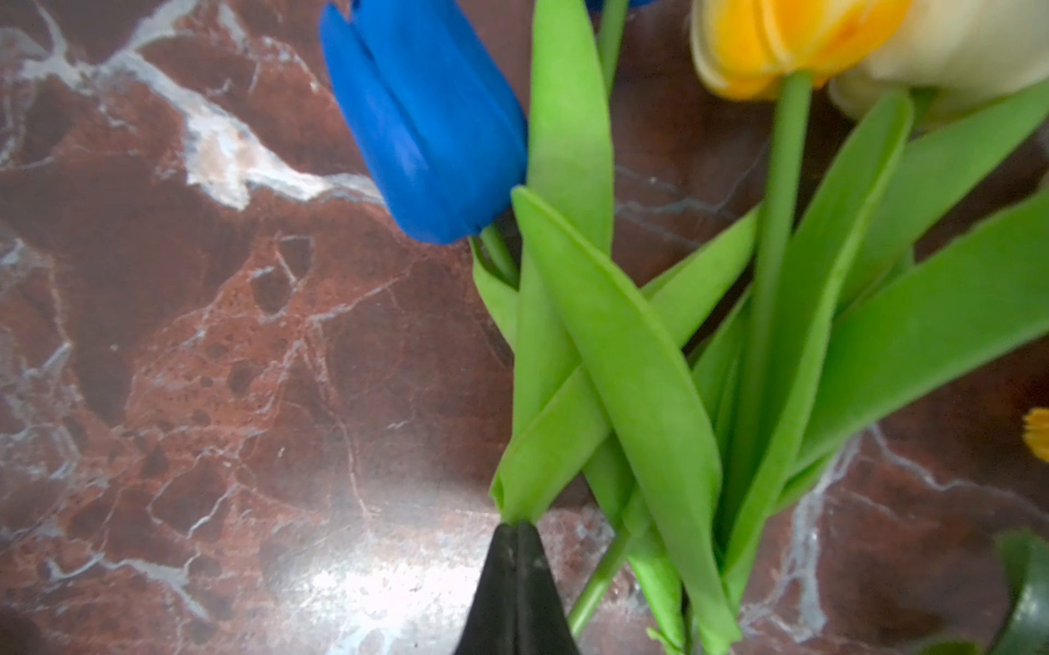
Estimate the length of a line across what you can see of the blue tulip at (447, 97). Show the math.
Actual span ≈ 3.2 cm
Opposite edges: (356, 140), (501, 73)
Span in pixels = √((501 - 356)² + (140 - 73)²) = 160 px
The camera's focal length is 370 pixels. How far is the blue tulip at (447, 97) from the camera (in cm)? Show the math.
Distance = focal length · actual span / span in pixels = 370 · 3.2 / 160 = 7.4 cm
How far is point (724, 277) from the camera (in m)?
0.078
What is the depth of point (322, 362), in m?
0.104
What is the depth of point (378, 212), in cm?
9.9
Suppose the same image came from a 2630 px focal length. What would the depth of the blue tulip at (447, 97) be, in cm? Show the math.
Distance = focal length · actual span / span in pixels = 2630 · 3.2 / 160 = 52.6 cm
